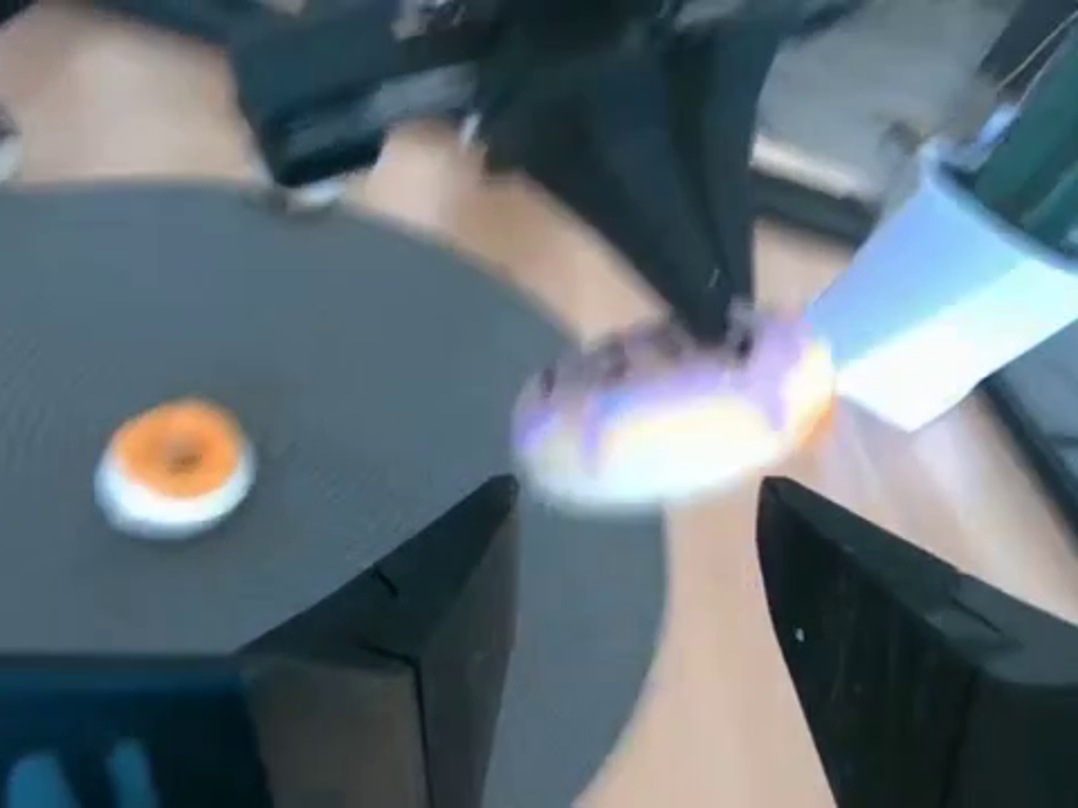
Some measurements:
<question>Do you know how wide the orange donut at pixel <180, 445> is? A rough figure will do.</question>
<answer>Close to 4 cm.</answer>
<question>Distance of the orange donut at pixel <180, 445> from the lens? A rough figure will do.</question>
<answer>The orange donut at pixel <180, 445> sits about 26 cm away.</answer>
